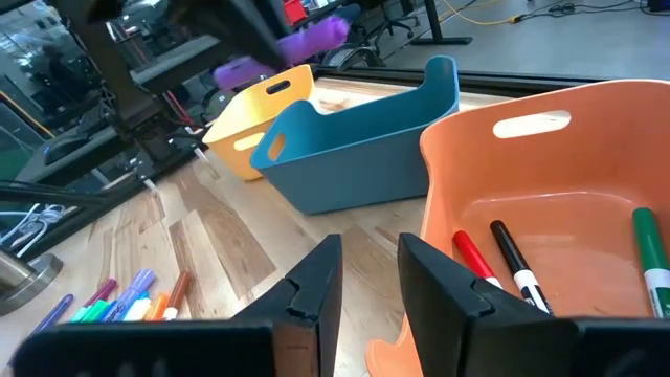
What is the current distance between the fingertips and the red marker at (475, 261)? 14.5 centimetres
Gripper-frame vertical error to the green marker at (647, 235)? down by 3.7 centimetres
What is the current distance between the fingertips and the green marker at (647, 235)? 18.7 centimetres
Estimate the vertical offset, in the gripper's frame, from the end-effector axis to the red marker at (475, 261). down by 6.9 centimetres
